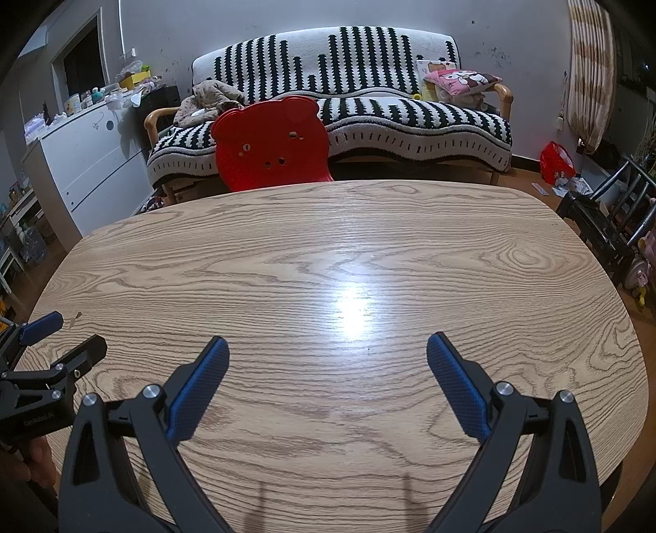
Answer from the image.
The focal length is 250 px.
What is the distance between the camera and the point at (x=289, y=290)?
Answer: 26.3 cm
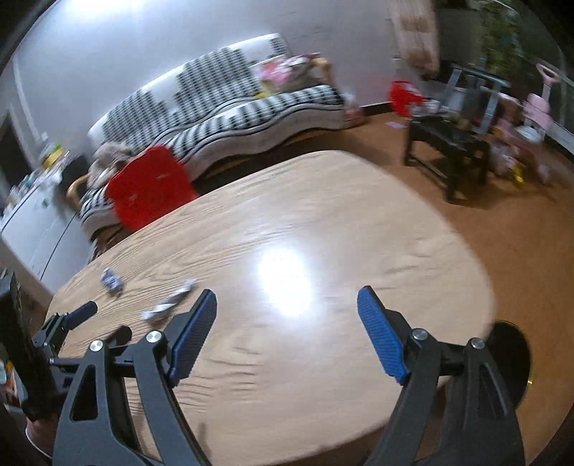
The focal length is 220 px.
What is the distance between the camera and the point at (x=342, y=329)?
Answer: 22.2 cm
